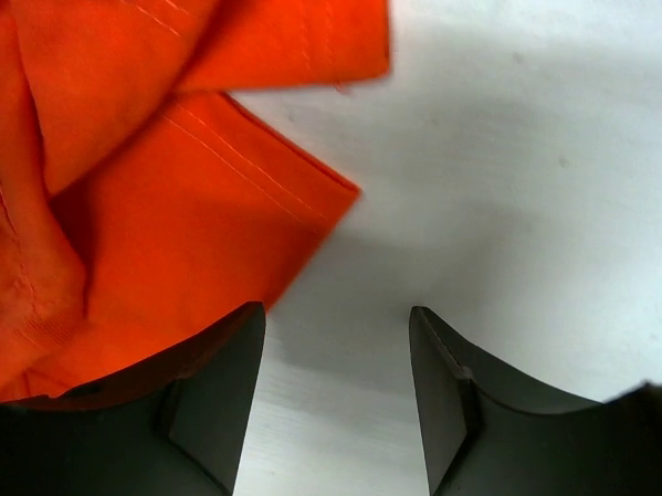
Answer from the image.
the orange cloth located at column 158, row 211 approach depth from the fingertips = 27 millimetres
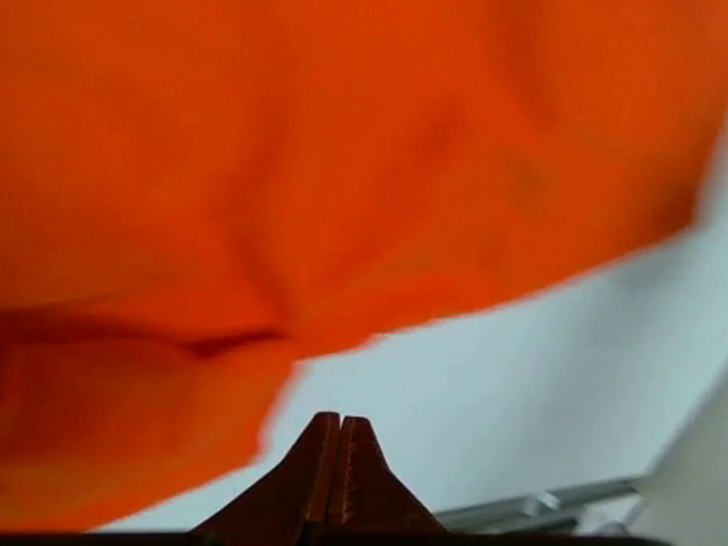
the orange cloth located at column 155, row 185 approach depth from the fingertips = 78 millimetres
